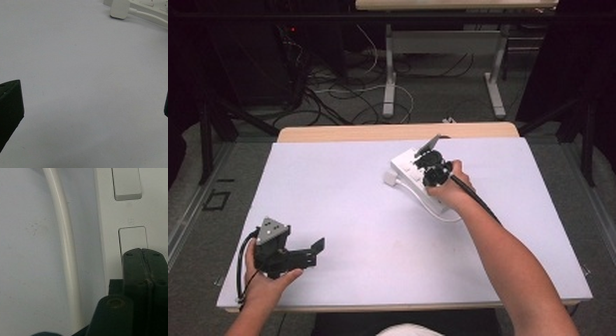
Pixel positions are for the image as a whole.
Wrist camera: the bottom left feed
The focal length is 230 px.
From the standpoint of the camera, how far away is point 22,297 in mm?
140

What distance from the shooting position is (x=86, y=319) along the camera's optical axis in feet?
0.441

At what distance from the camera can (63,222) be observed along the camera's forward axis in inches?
4.76

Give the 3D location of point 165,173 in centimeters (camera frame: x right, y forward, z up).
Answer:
(4.2, 11.3, 4.1)

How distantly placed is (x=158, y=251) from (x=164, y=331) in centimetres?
4.6

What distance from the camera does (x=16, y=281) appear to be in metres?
0.142

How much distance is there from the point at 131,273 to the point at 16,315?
3.47 inches

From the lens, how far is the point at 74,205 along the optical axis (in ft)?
0.468

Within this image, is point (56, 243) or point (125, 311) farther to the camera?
point (56, 243)

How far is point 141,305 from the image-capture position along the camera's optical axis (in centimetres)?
7.4

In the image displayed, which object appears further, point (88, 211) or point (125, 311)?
point (88, 211)

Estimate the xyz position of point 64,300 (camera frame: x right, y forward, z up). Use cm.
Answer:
(-1.1, 13.7, -2.9)

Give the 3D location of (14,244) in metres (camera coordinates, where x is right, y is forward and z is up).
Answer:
(-0.041, 0.144, 0.005)

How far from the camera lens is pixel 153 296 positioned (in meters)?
0.072

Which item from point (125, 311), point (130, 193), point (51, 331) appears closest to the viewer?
point (125, 311)

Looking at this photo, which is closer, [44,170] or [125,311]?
[125,311]

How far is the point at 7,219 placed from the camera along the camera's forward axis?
146 mm

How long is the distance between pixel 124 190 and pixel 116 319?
0.238 feet

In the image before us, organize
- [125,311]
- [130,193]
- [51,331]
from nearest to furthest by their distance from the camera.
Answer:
[125,311], [130,193], [51,331]

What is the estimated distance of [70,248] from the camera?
120 mm

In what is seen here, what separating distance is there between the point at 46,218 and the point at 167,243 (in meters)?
0.075

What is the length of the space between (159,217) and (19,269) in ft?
0.285

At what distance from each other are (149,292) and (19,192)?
0.109 m
